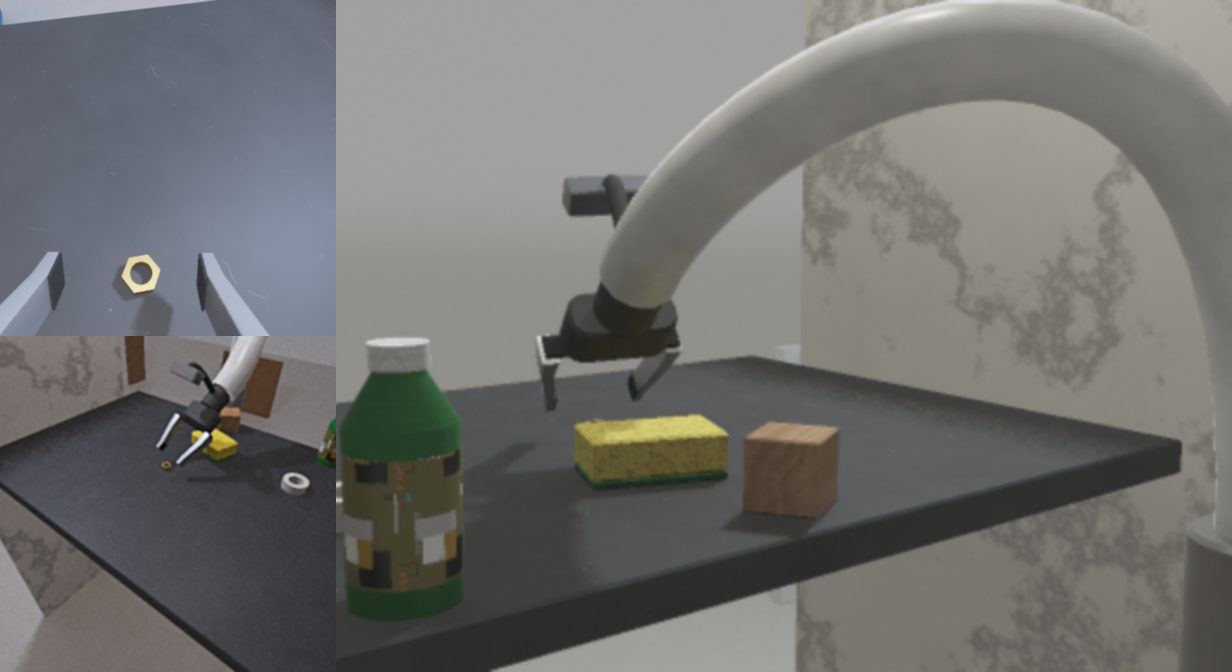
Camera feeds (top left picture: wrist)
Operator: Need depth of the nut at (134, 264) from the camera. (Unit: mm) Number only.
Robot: 176
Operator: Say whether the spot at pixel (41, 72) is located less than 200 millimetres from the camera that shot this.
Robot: Nope.
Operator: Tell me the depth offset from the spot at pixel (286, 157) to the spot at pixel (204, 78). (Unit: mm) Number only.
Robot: 37
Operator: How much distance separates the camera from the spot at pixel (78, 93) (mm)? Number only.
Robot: 251
